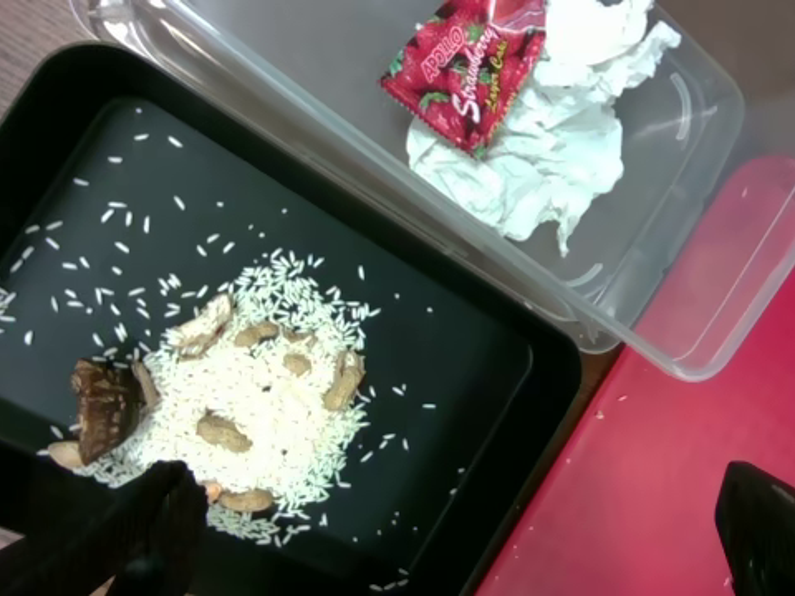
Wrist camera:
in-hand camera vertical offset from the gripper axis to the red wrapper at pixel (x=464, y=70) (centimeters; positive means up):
+5.8
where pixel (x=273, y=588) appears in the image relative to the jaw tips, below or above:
below
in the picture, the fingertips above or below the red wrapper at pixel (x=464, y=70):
below
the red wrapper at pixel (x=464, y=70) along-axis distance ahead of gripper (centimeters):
20.3
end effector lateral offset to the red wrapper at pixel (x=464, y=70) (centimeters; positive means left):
-0.2
